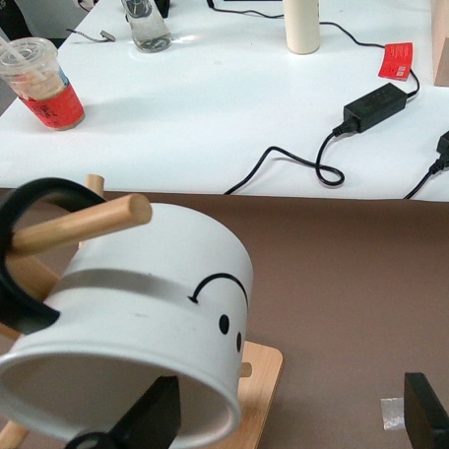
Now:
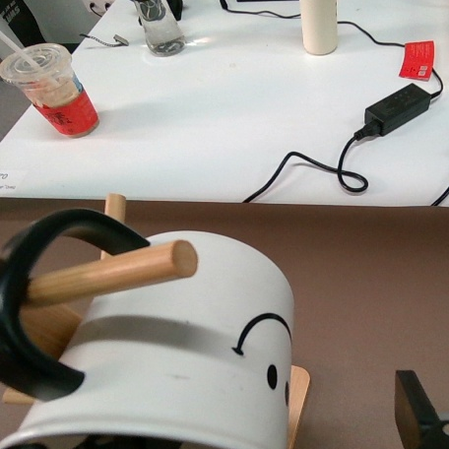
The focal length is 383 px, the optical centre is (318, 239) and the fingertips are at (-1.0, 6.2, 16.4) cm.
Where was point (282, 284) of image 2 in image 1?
[240, 251]
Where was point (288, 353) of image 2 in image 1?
[242, 310]
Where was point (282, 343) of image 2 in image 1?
[236, 300]
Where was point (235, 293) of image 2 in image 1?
[194, 254]
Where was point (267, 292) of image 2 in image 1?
[224, 256]
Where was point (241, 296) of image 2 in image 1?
[199, 257]
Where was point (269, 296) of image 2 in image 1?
[226, 260]
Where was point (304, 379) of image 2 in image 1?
[277, 359]
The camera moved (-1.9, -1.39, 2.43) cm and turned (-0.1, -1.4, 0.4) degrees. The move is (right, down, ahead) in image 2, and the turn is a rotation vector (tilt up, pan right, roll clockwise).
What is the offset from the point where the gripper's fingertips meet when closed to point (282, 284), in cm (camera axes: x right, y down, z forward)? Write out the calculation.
In image 1: (240, 251)
Lens distortion: small
Corrected for the turn = (240, 251) rotated by (0.1, 1.4, -0.4) degrees = (250, 251)
Disparity in y = 251 - 284 = -33 px
Pixels from centre = 251 - 239 = 12 px
Depth = (focal length · move down - pixels from centre · move ahead) / disparity = (383 · (-1.39) - 12 · 2.43) / (-33) = (-532.37 - 29.16) / (-33) = -561.53 / (-33) = 17.0 cm
Right of the camera = (x - centre x) · depth / focal length = (282 - 318) · 17.0 / 383 = -1.6 cm
Down from the camera = (y - centre y) · depth / focal length = (284 - 239) · 17.0 / 383 = 2.0 cm
Offset = (right, down, depth) - fingertips = (-1.6, 2.0, 17.0) - (-1.0, 6.2, 16.4) = (-0.6, -4.2, 0.6) cm
Is that point where the fingertips would close? no
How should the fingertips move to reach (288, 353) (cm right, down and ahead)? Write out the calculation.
In image 1: (242, 310)
Lens distortion: small
Corrected for the turn = (242, 310) rotated by (0.1, 1.4, -0.4) degrees = (252, 309)
Disparity in y = 309 - 353 = -44 px
Pixels from centre = 309 - 239 = 70 px
Depth = (focal length · move down - pixels from centre · move ahead) / disparity = (383 · (-1.39) - 70 · 2.43) / (-44) = (-532.37 - 170.1) / (-44) = -702.47 / (-44) = 16.0 cm
Right of the camera = (x - centre x) · depth / focal length = (288 - 318) · 16.0 / 383 = -1.3 cm
Down from the camera = (y - centre y) · depth / focal length = (353 - 239) · 16.0 / 383 = 4.8 cm
Offset = (right, down, depth) - fingertips = (-1.3, 4.8, 16.0) - (-1.0, 6.2, 16.4) = (-0.3, -1.4, -0.4) cm
Is that point where the fingertips would close? maybe
